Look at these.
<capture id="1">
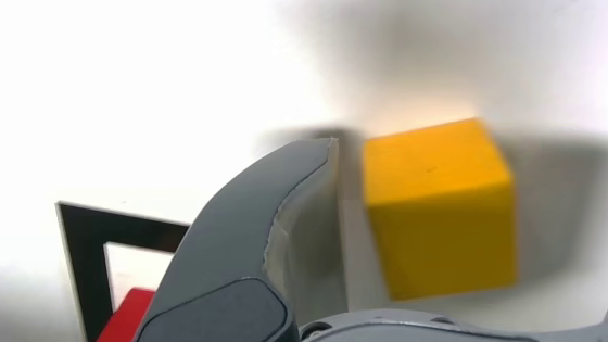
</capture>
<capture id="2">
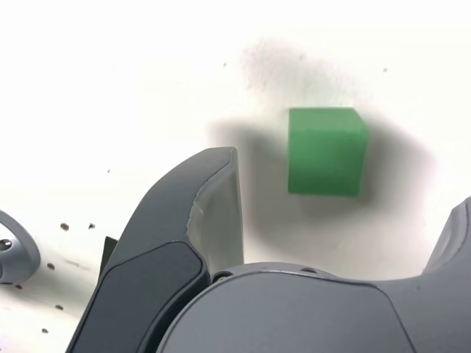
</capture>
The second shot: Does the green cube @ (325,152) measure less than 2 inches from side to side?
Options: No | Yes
Yes
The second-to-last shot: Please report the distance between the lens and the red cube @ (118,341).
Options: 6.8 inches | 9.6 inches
6.8 inches
